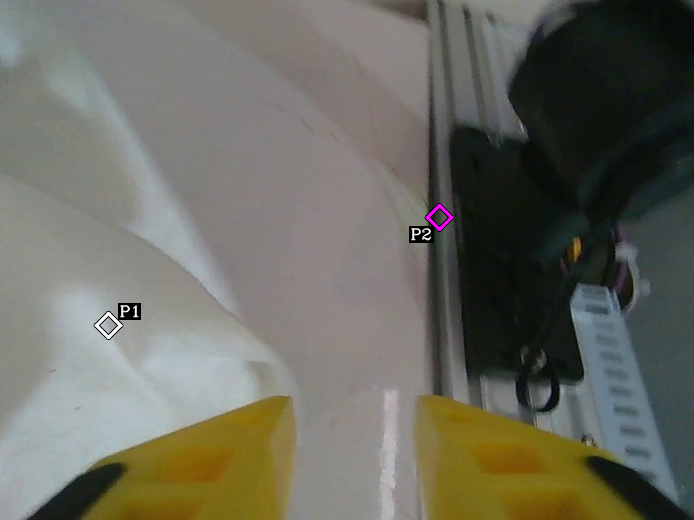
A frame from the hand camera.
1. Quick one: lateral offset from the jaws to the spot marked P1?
Left 0.106 meters
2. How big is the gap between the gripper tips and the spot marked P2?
0.204 meters
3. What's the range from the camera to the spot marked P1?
0.183 meters
